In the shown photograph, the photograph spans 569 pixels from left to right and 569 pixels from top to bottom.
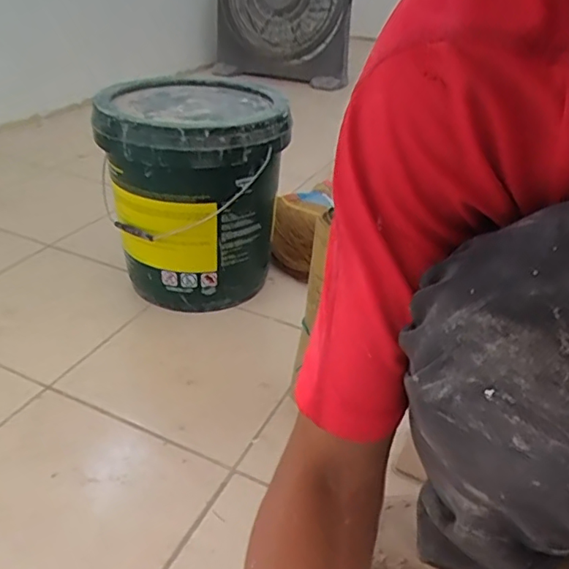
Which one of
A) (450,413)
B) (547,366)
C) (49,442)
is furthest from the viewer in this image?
(49,442)

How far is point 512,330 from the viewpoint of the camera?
197 mm

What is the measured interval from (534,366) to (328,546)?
0.655 feet

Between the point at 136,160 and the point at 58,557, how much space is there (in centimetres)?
50.6

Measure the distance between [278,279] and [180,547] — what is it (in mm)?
541

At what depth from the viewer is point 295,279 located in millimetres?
1039

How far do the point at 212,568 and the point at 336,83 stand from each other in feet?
7.318

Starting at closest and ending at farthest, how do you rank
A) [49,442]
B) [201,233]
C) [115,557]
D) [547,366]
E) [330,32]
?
[547,366] < [115,557] < [49,442] < [201,233] < [330,32]

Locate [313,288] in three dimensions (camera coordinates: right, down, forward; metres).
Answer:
(0.035, 0.005, 0.672)

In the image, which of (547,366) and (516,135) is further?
(516,135)

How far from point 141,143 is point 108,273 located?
0.398 metres

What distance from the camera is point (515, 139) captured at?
241 mm

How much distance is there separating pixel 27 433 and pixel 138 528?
212 millimetres

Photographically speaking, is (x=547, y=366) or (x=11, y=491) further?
(x=11, y=491)

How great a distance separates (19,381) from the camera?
797mm

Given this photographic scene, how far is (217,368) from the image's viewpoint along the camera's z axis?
2.746ft

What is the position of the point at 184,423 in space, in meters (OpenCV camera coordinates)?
(-0.134, 0.187, 0.749)

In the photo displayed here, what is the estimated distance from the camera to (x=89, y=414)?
749mm

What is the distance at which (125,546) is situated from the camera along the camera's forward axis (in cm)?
60.0

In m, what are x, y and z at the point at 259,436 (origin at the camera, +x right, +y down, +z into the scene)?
(-0.032, 0.201, 0.736)

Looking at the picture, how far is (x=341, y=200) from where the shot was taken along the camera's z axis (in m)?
0.298

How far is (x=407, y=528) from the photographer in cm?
55.0
